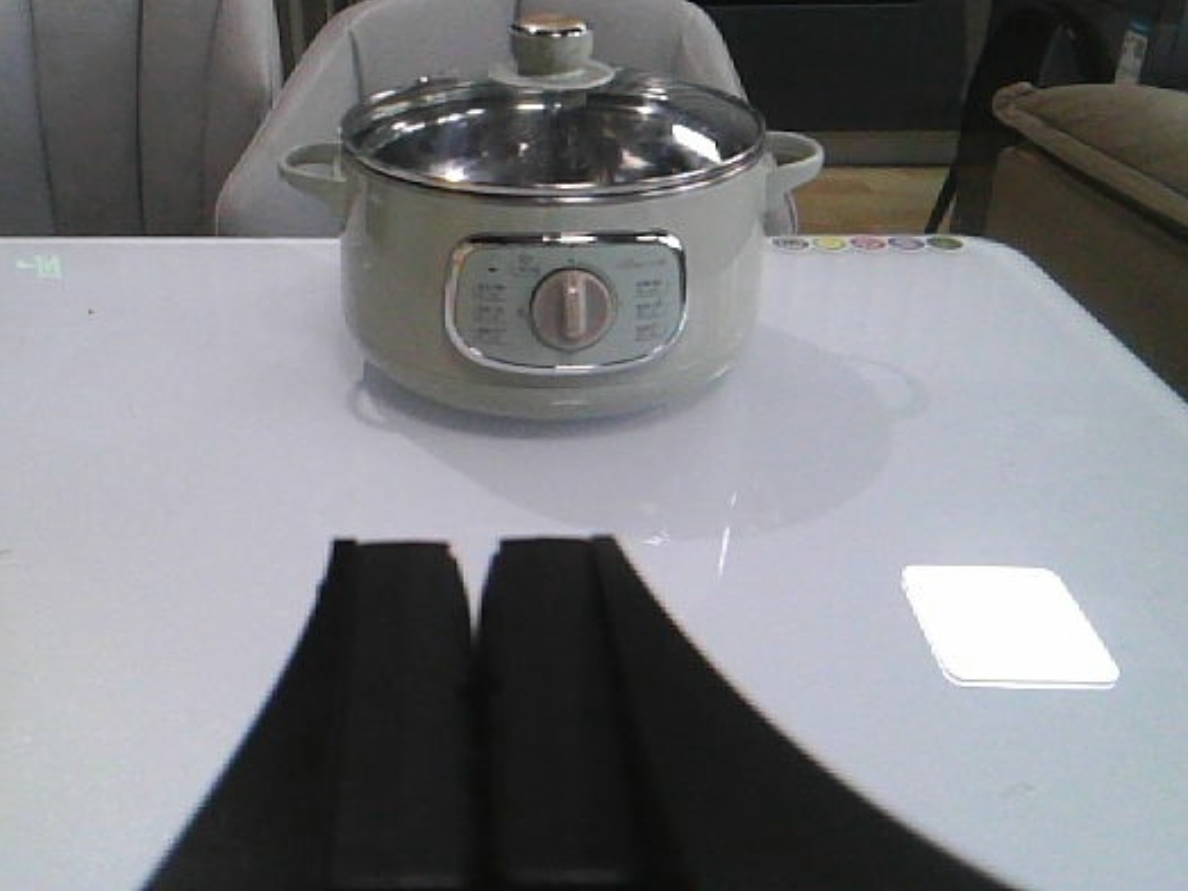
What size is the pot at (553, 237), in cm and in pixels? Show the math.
Actual size: about 24.5 cm
Edge pixels: (340, 134), (750, 326)
Apparent size = sqrt((750 - 340)^2 + (326 - 134)^2) = 453 px
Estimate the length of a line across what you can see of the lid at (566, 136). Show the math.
Actual size: about 22.8 cm
Edge pixels: (344, 147), (761, 127)
Apparent size = sqrt((761 - 344)^2 + (147 - 127)^2) = 417 px
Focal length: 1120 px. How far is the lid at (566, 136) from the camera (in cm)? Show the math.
Depth = focal length * actual size / apparent size = 1120 * 22.8 / 417 = 61.2 cm
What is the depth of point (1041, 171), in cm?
150.7
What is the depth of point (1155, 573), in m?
0.493
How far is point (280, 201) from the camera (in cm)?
94.0
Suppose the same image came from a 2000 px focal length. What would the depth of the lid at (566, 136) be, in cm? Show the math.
Depth = focal length * actual size / apparent size = 2000 * 22.8 / 417 = 109.4 cm
